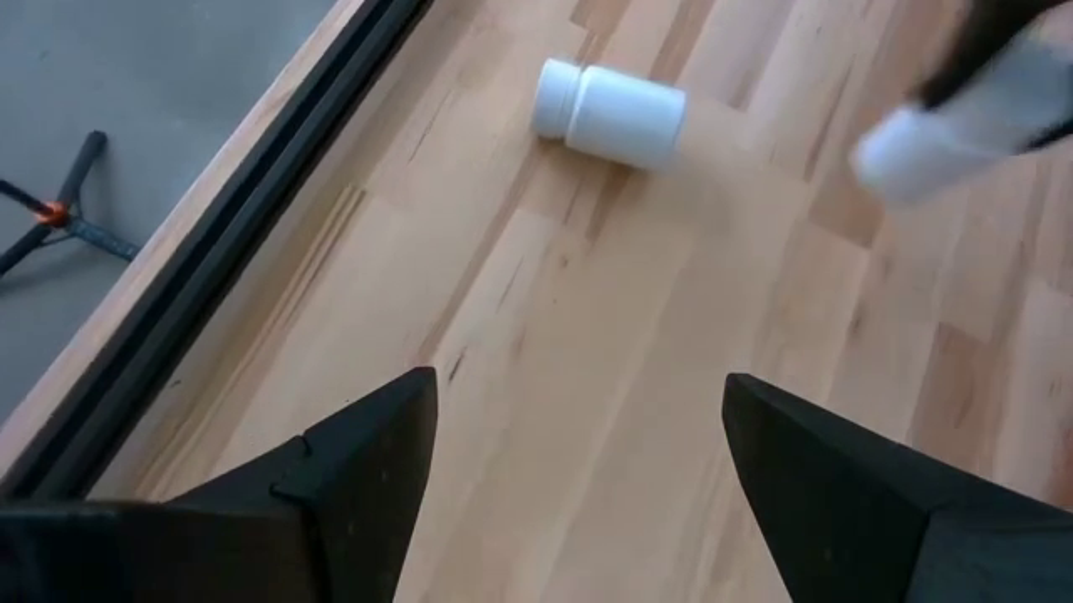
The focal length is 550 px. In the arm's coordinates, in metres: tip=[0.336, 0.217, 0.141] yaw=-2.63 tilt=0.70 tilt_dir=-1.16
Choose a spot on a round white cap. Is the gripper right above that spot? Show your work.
Round white cap: at (560, 76)
Spot straight below the gripper: (541, 458)
Gap right in the picture: about 0.007 m
Gap up in the picture: about 0.168 m
Picture right, in the arm's axes = (cos(yaw), sin(yaw)) = (cos(-2.63), sin(-2.63)) = (-0.872, -0.490)
Picture up, in the arm's axes = (-sin(yaw), cos(yaw)) = (0.490, -0.872)
Move = gap right * picture right + gap up * picture up = 0.007 * (-0.872, -0.490) + 0.168 * (0.490, -0.872) = (0.076, -0.150) m
New position = tip + move = (0.336, 0.217) + (0.076, -0.150) = (0.412, 0.067) m
Length of the move = sqrt(0.076^2 + (-0.150)^2) = 0.168 m
Lined up (within 0.02 m)? 0.168 >= 0.02, so no
